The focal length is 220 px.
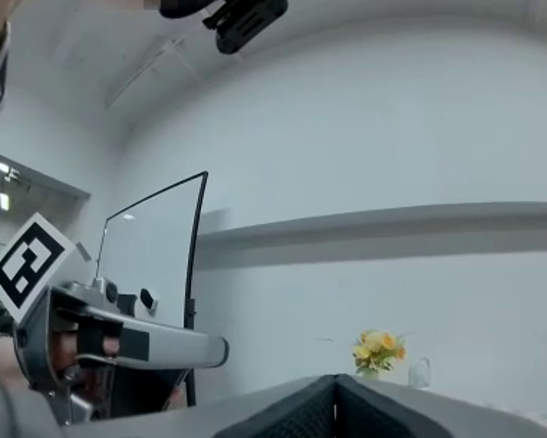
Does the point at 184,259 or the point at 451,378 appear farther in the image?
the point at 184,259

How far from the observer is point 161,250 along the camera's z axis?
1023mm

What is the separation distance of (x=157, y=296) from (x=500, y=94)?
181.5cm

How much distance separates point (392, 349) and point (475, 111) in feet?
3.343

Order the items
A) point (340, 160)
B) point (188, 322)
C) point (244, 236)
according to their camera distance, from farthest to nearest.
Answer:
point (244, 236)
point (340, 160)
point (188, 322)

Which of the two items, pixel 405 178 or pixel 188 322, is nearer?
pixel 405 178

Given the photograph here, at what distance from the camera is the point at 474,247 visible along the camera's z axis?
598 millimetres

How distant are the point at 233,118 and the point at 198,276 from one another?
979mm

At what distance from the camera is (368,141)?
85.8 cm

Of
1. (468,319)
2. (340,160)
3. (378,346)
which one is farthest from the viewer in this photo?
(340,160)

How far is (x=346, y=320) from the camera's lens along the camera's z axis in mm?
765

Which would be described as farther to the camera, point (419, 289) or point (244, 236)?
point (244, 236)

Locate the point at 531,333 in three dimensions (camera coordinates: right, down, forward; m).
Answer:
(0.895, 0.361, 0.345)

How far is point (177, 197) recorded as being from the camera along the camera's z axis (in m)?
1.100

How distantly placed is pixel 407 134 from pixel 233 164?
2.822 ft

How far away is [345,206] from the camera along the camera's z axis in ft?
2.617

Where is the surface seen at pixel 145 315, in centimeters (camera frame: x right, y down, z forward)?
(-62.9, 41.6, 95.0)

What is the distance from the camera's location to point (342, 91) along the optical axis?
1050 mm

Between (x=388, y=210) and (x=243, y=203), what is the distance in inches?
25.75

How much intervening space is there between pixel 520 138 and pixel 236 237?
4.473 ft

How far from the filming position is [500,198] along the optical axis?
502 mm

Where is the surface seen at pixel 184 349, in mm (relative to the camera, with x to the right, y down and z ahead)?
(-66, 84, 133)

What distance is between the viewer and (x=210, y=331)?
1094 mm
